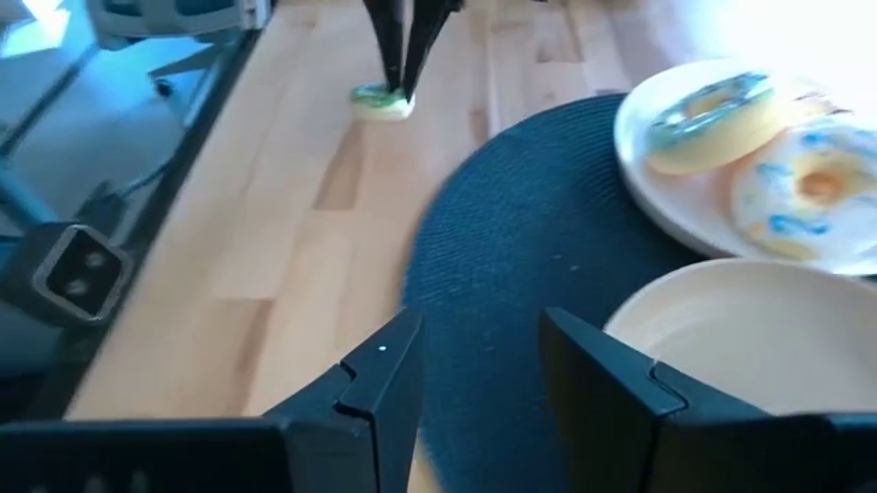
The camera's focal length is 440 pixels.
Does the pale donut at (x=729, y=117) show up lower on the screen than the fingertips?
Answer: Nope.
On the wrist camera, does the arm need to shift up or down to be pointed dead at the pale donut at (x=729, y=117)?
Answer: Up.
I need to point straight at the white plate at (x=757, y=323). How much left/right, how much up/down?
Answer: 154 mm to the right, then 64 mm down.
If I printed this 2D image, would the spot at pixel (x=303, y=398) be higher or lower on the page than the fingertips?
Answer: Lower.
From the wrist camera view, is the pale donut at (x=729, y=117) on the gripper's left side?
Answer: Nope.
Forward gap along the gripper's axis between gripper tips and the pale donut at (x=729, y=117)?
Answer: ~162 mm.
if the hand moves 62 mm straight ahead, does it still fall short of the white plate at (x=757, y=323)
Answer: Yep.
